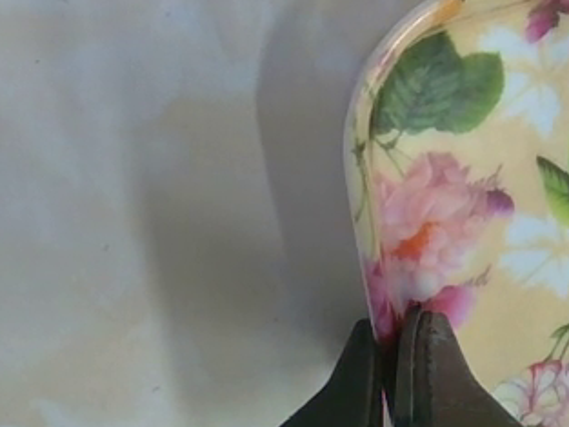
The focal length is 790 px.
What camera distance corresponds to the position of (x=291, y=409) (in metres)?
0.15

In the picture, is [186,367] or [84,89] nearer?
[84,89]

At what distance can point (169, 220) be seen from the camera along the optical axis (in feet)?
0.42

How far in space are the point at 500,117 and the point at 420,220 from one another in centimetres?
2.3

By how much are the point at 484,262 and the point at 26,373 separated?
0.08 meters

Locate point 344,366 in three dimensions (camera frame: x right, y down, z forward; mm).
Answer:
(9, 22, 115)

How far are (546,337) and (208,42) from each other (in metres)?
0.09

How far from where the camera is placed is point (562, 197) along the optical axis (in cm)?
14.4

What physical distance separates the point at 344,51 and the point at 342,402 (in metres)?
0.06

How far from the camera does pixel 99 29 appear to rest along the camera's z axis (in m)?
0.12

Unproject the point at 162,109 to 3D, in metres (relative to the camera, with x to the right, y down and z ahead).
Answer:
(-0.018, -0.015, 0.122)

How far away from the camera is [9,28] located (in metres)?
0.11

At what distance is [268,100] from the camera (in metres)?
0.13

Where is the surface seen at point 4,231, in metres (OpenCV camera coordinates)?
(-0.040, 0.003, 0.122)

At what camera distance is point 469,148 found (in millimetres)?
134

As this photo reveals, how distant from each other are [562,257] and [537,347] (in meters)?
0.02

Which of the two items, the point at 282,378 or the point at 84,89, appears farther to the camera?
the point at 282,378

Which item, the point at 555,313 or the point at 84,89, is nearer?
the point at 84,89

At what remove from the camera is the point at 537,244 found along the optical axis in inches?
5.76

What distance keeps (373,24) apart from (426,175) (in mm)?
27

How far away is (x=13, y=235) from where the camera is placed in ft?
0.40
